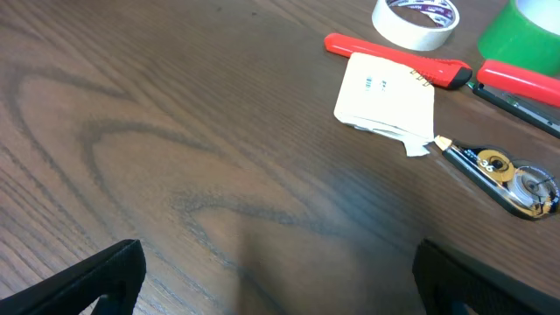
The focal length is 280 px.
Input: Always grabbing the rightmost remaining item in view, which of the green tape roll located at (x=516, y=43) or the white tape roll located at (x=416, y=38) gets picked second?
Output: the white tape roll
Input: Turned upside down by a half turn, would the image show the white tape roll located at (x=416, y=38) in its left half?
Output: yes
